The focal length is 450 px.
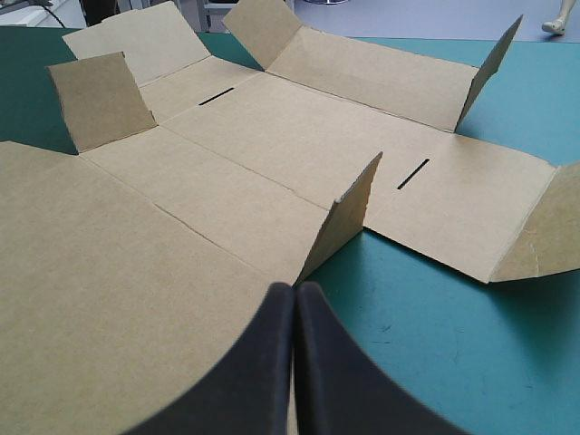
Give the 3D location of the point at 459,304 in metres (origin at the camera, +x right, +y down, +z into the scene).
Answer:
(0.121, 0.077, 0.320)

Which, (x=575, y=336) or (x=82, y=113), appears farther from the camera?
(x=82, y=113)

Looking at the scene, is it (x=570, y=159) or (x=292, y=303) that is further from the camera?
(x=570, y=159)

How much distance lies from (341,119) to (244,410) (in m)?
0.47

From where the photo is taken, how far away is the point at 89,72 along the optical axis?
1.508 feet

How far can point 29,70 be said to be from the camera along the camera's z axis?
65.1 cm

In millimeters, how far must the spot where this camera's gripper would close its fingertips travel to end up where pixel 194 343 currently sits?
199

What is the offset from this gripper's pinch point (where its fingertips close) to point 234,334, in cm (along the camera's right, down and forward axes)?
(-3.8, 6.1, 18.1)

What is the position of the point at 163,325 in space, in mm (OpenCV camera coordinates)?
(-86, 89, 310)

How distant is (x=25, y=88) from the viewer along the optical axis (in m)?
0.61

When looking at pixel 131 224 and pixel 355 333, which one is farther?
pixel 131 224

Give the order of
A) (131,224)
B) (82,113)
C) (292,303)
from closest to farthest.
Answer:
1. (292,303)
2. (131,224)
3. (82,113)

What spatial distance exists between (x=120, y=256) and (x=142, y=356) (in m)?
0.10

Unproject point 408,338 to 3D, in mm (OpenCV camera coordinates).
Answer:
(80, 95, 300)

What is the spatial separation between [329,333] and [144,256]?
0.977ft

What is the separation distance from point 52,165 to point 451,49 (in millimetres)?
556

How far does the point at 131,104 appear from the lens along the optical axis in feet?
1.62

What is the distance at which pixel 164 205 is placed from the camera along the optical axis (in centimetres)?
40.9

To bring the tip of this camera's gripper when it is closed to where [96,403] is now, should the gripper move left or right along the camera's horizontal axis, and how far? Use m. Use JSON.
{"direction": "left", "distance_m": 0.116}

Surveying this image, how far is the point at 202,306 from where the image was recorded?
0.32m

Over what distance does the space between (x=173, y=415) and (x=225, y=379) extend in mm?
13

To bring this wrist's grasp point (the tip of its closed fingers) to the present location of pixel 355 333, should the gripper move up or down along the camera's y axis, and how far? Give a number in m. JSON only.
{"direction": "down", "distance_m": 0.060}

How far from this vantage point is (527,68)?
60.7 centimetres

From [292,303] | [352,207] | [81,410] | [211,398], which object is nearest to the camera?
[211,398]

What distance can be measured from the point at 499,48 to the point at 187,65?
404 millimetres

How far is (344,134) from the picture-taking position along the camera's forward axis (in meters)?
0.49

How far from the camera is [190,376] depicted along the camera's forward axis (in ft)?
0.92
